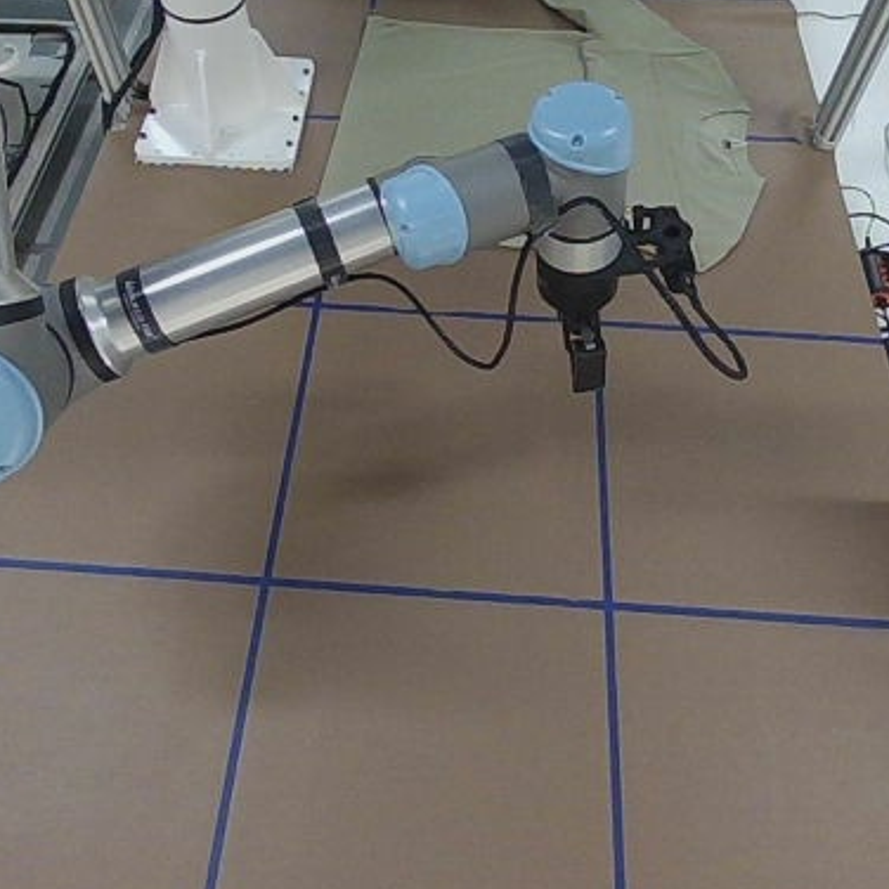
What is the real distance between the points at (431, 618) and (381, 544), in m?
0.107
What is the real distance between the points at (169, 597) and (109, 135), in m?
0.803
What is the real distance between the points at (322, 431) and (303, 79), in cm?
69.3
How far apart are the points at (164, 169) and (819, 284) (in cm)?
102.3
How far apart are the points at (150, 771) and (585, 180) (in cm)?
74.6
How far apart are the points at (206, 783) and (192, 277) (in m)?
0.536
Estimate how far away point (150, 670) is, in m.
0.966
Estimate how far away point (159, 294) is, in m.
0.736
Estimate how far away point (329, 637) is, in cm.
98.5
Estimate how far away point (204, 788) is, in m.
0.897
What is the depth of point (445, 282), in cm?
127.6
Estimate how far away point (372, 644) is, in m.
0.981
